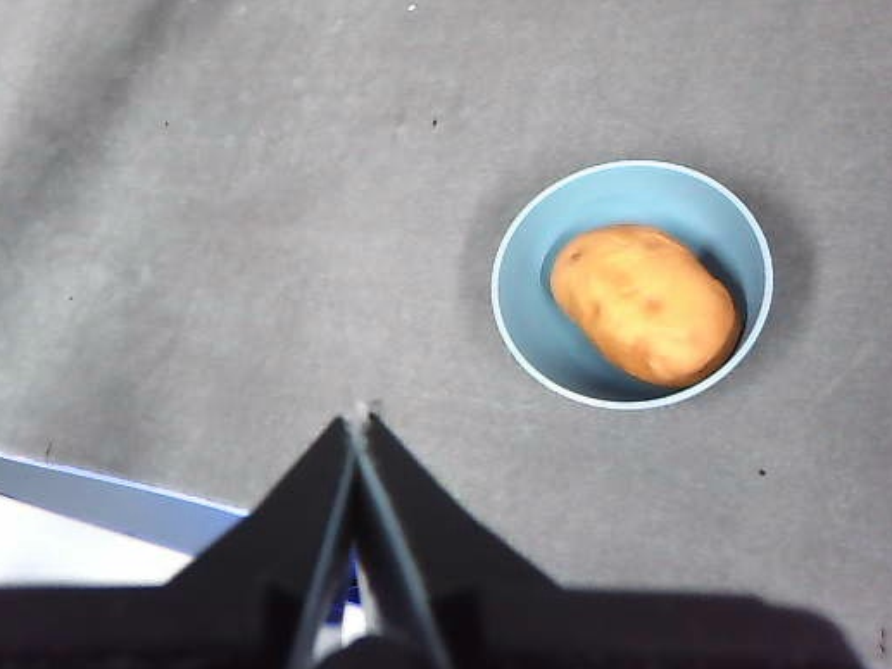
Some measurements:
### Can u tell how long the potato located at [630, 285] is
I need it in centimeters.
Roughly 8.5 centimeters

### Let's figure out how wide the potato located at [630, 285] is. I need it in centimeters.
Roughly 5.9 centimeters

